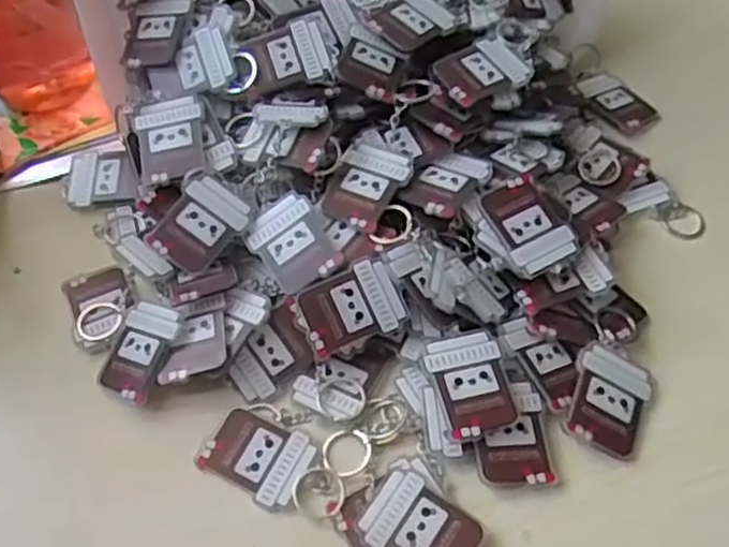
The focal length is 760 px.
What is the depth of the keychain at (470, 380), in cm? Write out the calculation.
Edge pixels: (440, 340), (479, 437)
Actual size ≈ 5.2 cm
Size in pixels = √((479 − 440)² + (437 − 340)²) = 105 px
Distance from the camera = focal length × actual size ÷ size in pixels = 760 × 5.2 ÷ 105 = 37.6 cm
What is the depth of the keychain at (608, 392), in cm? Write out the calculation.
Edge pixels: (623, 355), (591, 446)
Actual size ≈ 4.8 cm
Size in pixels = √((623 − 591)² + (446 − 355)²) = 96 px
Distance from the camera = focal length × actual size ÷ size in pixels = 760 × 4.8 ÷ 96 = 38.0 cm
